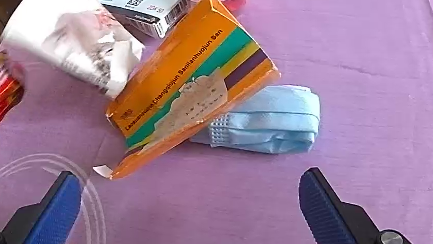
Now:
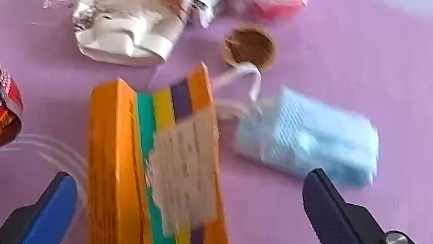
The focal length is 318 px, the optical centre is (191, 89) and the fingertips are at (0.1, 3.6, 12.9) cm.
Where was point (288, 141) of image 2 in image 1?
[224, 122]
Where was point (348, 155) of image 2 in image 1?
[284, 123]
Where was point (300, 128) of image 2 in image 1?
[232, 109]
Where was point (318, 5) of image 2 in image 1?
out of view
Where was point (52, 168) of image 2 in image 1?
[55, 175]
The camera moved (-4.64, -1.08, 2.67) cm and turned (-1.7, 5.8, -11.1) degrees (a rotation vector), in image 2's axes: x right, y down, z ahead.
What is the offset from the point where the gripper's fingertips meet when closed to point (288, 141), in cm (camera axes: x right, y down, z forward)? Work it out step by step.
In image 1: (224, 122)
Lens distortion: small
Without the rotation = (224, 122) rotated by (1.7, -5.8, 11.1) degrees = (186, 115)
Parallax in x = 186 - 288 = -102 px
Pixels from centre = 186 - 191 = -5 px
Depth = (focal length * move right - pixels from centre * move ahead) / parallax = (318 * (-4.64) - (-5) * 2.67) / (-102) = (-1475.52 - (-13.35)) / (-102) = -1462.17 / (-102) = 14.3 cm
Right of the camera: about 4.6 cm
Down from the camera: about 2.5 cm
From the fingertips = (right, down, depth) - fingertips = (4.6, 2.5, 14.3) - (0.1, 3.6, 12.9) = (4.5, -1.1, 1.4) cm
Would closing now pinch that exact spot? no
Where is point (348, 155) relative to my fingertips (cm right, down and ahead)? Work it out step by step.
In image 1: (284, 123)
Lens distortion: too large to triangulate
Depth: about 13.7 cm
Right of the camera: about 7.6 cm
Down from the camera: about 3.2 cm
From the fingertips = (right, down, depth) - fingertips = (7.6, 3.2, 13.7) - (0.1, 3.6, 12.9) = (7.5, -0.4, 0.8) cm
Would closing now pinch that exact spot? no
